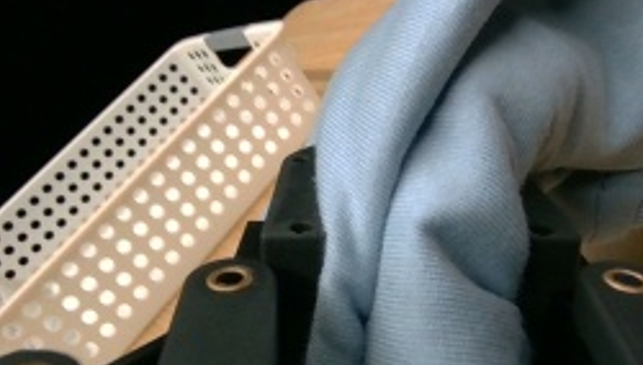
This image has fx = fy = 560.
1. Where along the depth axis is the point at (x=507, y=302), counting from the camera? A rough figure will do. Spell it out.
Three inches
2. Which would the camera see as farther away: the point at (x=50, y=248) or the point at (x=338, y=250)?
The point at (x=50, y=248)
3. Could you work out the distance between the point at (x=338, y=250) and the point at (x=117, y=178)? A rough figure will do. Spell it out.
Twenty inches
